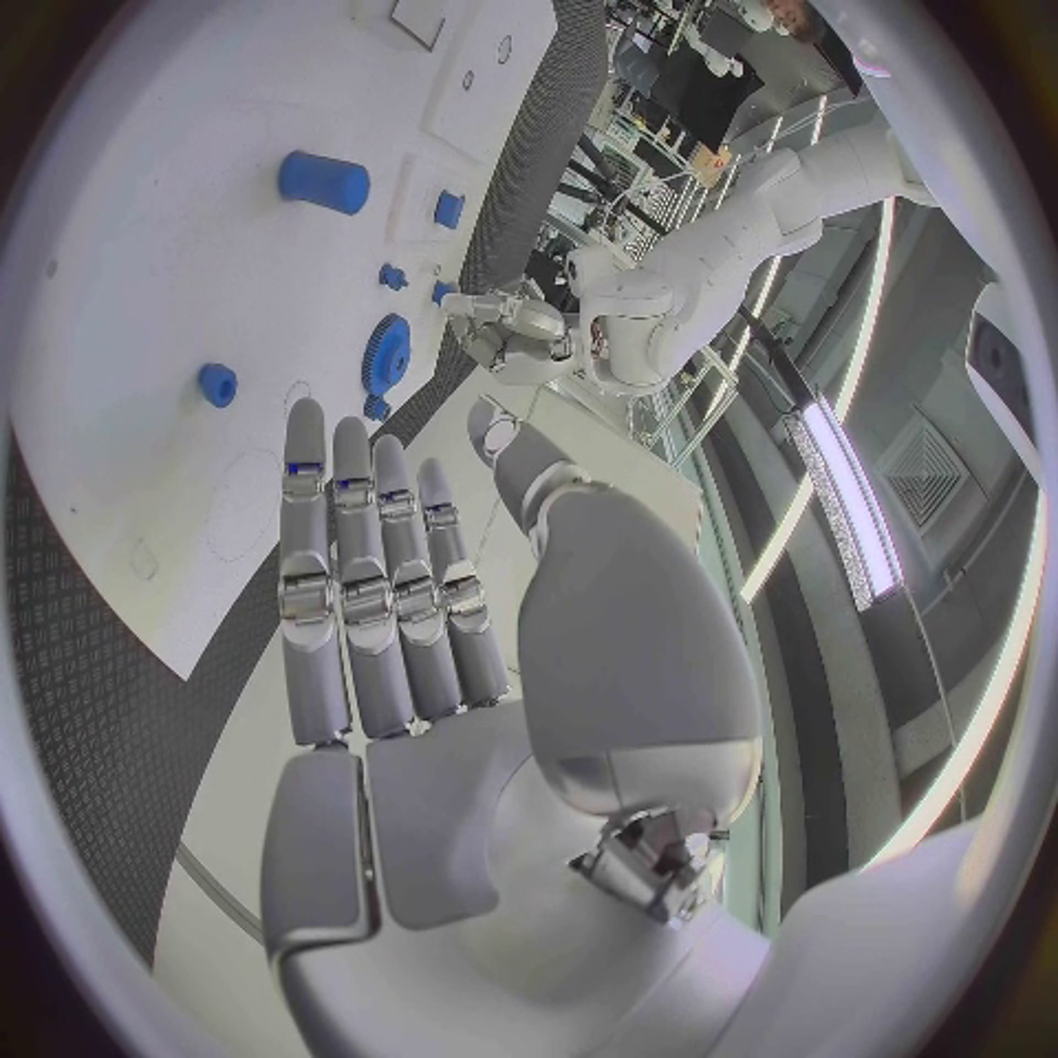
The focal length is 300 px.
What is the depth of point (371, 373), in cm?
21.8
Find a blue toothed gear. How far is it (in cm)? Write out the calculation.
Position in the image: (386, 358)
Edge pixels: (367, 415), (401, 315)
Apparent span = sqrt((401 - 367)^2 + (415 - 315)^2) = 106 px
Actual span: about 7.9 cm
Distance = focal length * actual span / apparent span = 300 * 7.9 / 106 = 22.4 cm
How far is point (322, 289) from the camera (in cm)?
13.1
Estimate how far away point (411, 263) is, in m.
0.204
